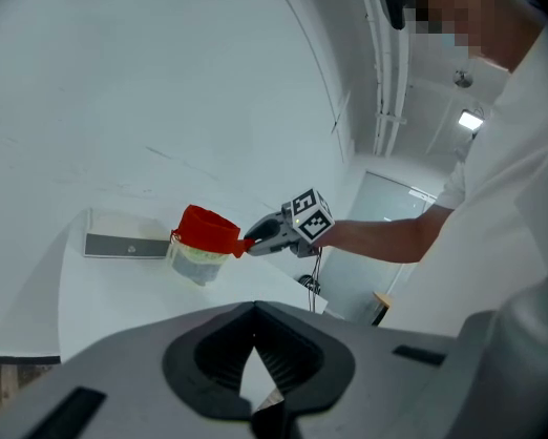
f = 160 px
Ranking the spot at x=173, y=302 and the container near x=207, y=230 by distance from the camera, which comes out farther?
container near x=207, y=230
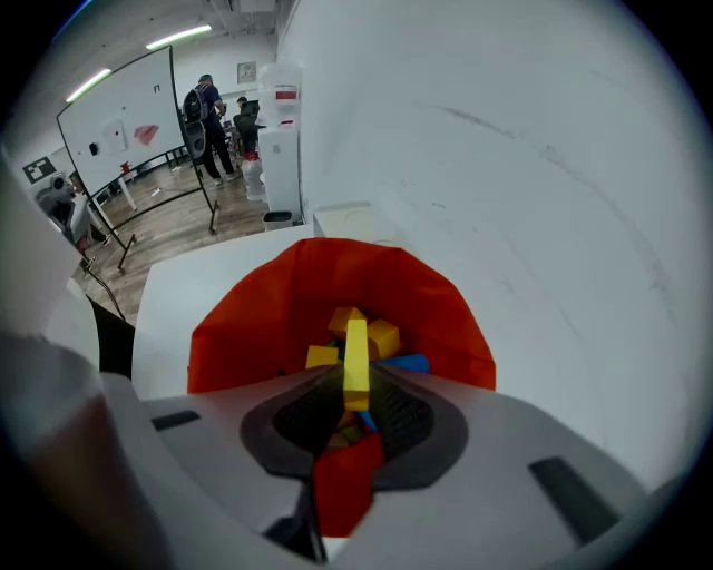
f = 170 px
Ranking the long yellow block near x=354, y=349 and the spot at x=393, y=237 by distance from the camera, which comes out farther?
spot at x=393, y=237
